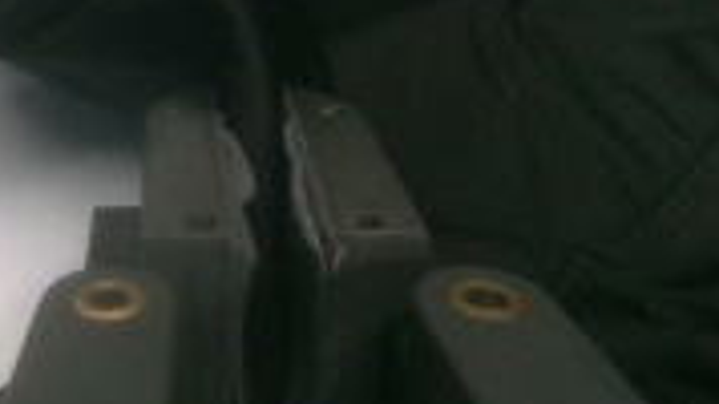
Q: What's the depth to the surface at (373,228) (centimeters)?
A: ~8.3 cm.
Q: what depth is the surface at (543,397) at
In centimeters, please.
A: ~6.7 cm.
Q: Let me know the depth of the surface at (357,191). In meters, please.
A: ~0.088 m.
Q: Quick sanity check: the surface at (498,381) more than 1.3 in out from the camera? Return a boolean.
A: True
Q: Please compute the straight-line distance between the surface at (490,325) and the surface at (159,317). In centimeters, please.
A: ~2.6 cm.
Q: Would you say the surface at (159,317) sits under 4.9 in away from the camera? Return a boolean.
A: True
